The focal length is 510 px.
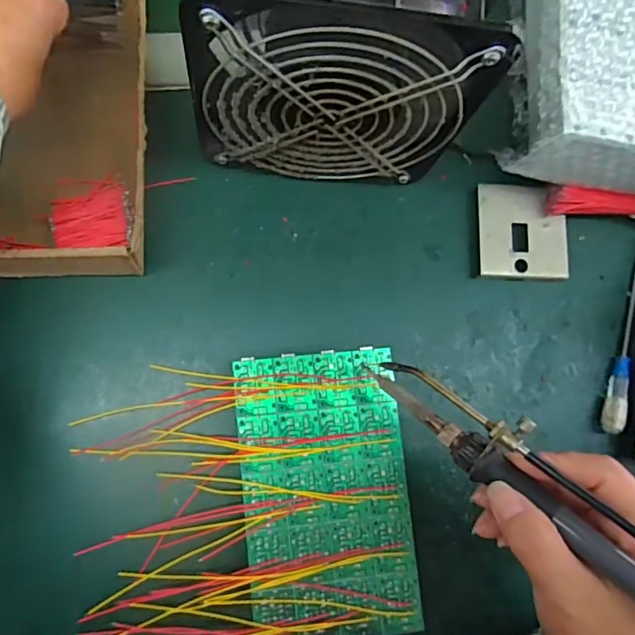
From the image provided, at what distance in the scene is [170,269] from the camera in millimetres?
332

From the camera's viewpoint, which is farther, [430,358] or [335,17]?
[430,358]

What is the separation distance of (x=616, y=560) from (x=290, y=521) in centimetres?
16.8

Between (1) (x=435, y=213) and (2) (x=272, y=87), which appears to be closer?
(2) (x=272, y=87)

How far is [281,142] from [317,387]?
0.491 feet

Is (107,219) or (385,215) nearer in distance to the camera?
(107,219)

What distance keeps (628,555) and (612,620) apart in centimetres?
2.9

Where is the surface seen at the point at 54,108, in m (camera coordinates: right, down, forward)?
(-0.175, -0.138, 0.335)

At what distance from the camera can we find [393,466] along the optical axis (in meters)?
0.320

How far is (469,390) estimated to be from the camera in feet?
1.151

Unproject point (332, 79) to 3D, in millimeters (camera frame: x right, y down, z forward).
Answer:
(6, -114, 254)

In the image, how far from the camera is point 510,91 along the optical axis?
1.287ft

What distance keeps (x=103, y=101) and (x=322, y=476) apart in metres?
0.287

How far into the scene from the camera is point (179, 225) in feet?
1.108

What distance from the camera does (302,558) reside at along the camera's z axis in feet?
0.991

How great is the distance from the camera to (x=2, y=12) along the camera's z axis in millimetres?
251

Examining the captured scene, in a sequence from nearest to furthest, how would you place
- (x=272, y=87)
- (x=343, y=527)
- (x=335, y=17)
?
1. (x=335, y=17)
2. (x=272, y=87)
3. (x=343, y=527)

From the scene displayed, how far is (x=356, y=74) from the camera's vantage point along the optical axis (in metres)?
0.249

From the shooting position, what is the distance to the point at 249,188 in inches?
13.72

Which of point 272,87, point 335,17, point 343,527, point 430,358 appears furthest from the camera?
point 430,358

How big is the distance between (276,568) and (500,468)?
146 mm

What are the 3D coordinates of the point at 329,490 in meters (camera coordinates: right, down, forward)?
(0.007, 0.107, 0.311)

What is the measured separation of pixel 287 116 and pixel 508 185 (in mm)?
173
